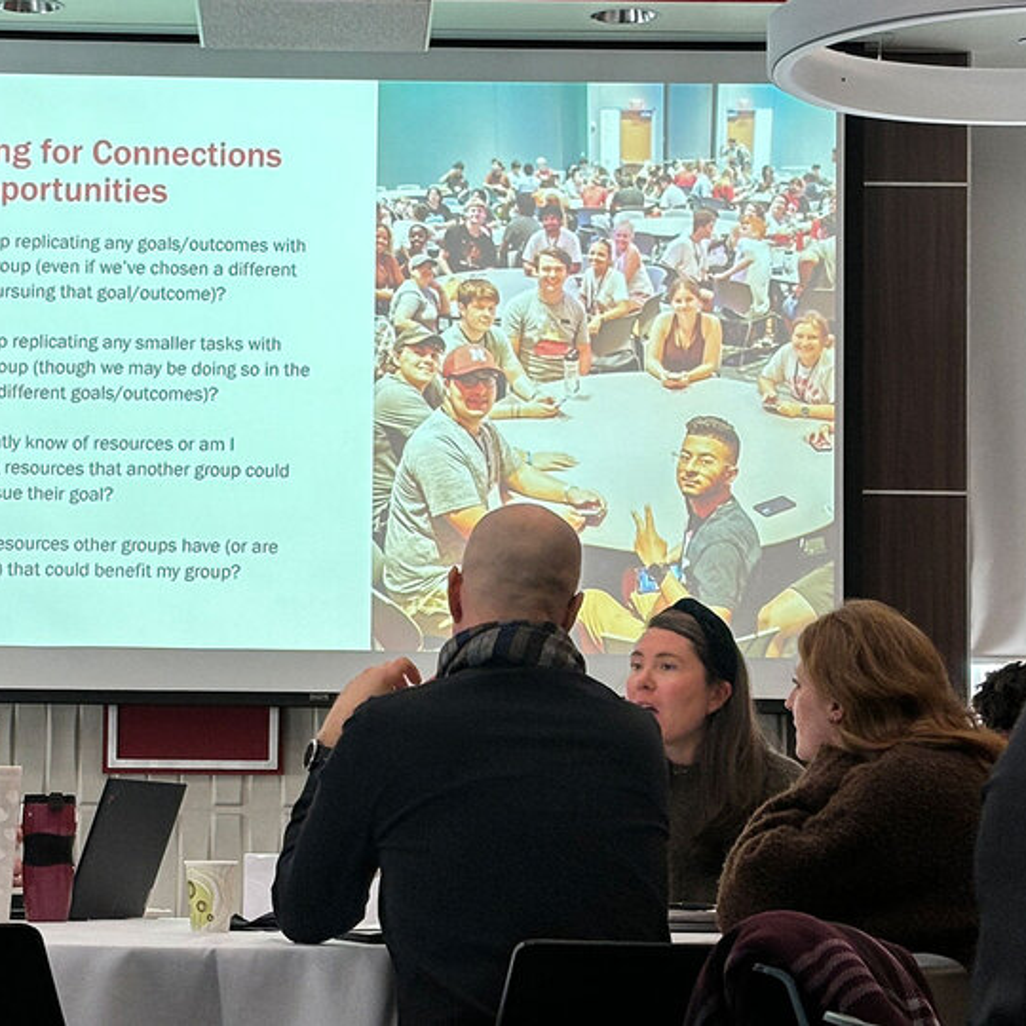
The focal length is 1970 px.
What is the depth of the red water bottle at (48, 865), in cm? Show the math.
Edges: (49, 793), (49, 922)
True size ≈ 21.6 cm
Size in the image = 922 - 793 = 129 px
Distance from the camera = focal length * true size / size in the image = 1970 * 21.6 / 129 = 329.9 cm
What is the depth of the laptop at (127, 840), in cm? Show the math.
Edges: (148, 779), (101, 920)
True size ≈ 26.1 cm
Size in the image = sqrt((148 - 101)^2 + (920 - 779)^2) = 149 px
Distance from the camera = focal length * true size / size in the image = 1970 * 26.1 / 149 = 345.1 cm
